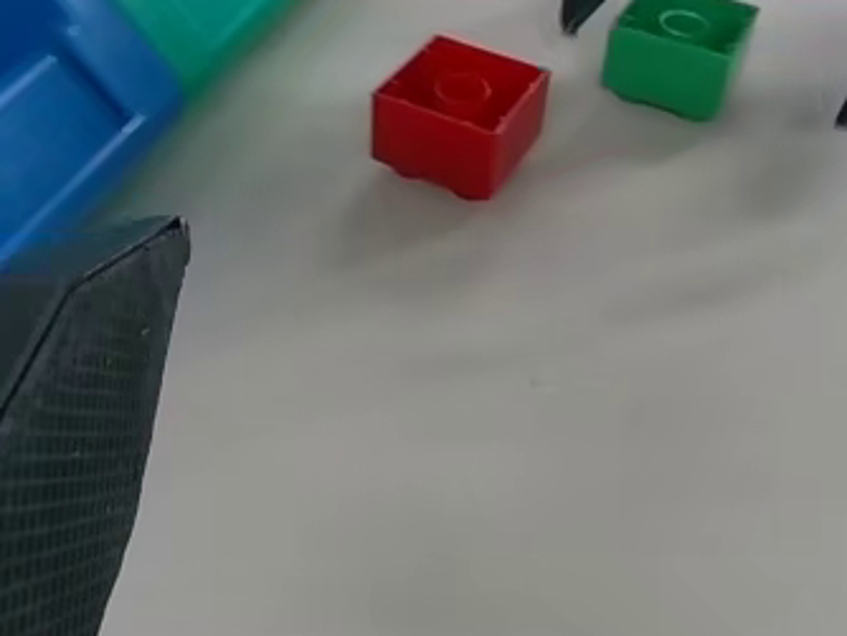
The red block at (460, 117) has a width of 4 centimeters.
